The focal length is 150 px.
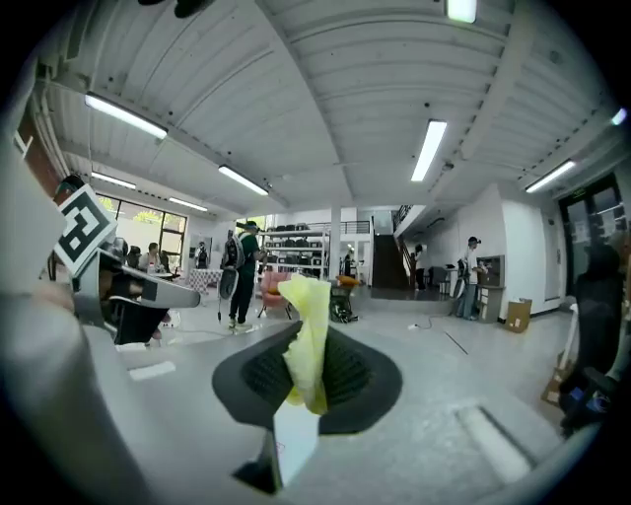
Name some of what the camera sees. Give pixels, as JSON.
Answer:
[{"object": "staircase", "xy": [390, 257]}]

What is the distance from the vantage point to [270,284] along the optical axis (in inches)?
118.76

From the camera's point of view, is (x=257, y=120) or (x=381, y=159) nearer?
(x=257, y=120)

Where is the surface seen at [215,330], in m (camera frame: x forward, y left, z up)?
(1.800, 1.410, -1.201)

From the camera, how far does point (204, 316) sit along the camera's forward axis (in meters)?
2.208

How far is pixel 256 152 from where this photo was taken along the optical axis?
2179 millimetres

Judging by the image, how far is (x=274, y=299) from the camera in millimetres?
2679

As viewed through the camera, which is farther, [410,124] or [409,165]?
[409,165]

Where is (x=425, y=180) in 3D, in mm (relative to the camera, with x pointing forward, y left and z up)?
(2525, -2386, 1429)

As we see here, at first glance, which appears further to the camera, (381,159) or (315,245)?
(315,245)

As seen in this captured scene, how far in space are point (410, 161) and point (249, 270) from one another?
10.328 ft

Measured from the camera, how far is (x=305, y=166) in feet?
8.448

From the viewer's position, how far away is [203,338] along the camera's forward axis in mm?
1520

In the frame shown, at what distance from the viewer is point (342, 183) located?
303.9 cm

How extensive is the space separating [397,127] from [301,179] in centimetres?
206.1

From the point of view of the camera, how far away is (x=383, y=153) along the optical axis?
6.644ft

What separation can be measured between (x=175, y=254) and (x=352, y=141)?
620.7 cm

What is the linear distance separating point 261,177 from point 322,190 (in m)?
1.460
